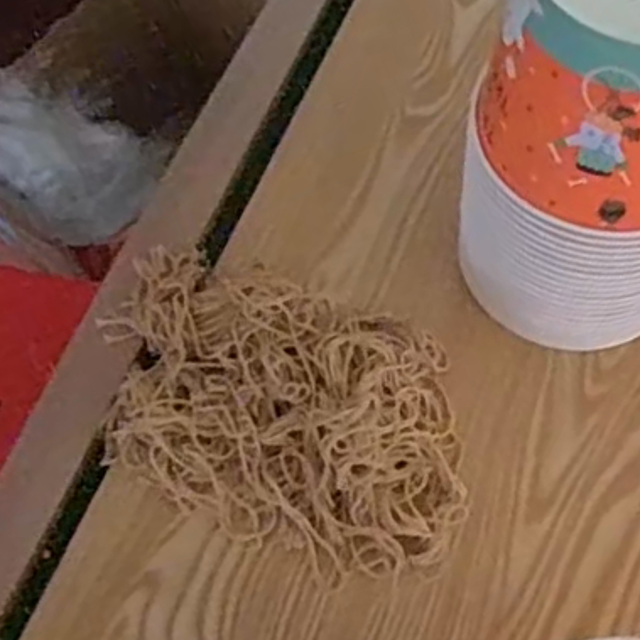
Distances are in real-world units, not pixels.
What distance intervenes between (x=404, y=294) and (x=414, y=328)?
0.105 ft

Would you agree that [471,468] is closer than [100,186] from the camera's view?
Yes

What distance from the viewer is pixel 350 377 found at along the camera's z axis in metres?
0.623

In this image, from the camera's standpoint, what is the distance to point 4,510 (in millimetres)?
703

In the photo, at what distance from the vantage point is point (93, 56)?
43.78 inches

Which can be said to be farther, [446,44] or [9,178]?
[9,178]

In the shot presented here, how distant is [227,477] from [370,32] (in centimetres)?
40.3

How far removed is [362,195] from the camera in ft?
2.403

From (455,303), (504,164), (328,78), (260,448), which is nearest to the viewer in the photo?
(504,164)

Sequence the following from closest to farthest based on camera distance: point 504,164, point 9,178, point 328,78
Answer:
point 504,164 < point 328,78 < point 9,178

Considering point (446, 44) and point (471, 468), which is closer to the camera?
point (471, 468)

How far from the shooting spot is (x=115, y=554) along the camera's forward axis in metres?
0.619

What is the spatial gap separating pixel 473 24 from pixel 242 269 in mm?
301

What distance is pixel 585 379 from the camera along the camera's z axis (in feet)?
2.147

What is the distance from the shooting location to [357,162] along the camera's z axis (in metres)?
0.748

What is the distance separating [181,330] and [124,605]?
7.09 inches

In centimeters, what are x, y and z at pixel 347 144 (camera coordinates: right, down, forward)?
(2.1, -13.8, 75.8)

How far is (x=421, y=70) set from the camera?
784mm

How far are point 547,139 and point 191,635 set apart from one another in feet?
1.189

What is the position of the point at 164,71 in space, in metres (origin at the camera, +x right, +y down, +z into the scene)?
(-0.181, -0.291, 1.136)

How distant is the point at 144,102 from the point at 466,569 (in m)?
0.725

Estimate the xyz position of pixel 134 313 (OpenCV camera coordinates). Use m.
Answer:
(-0.131, -0.005, 0.691)

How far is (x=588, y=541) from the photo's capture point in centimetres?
61.0
